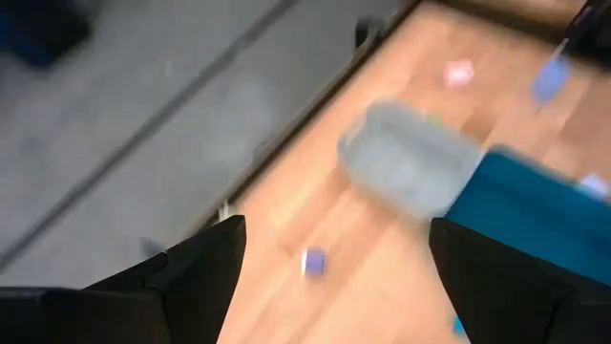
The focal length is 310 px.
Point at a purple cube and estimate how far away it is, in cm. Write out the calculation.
Location: (313, 262)
Edge pixels: (314, 248), (314, 277)
Size in pixels = 277 − 248 = 29 px
Real size ≈ 4.4 cm
Distance from the camera = focal length × real size / size in pixels = 310 × 4.4 / 29 = 47.0 cm
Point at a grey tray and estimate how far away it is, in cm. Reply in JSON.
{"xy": [409, 169], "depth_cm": 54.6}
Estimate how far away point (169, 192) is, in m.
1.573
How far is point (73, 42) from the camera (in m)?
2.096
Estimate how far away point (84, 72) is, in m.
2.044
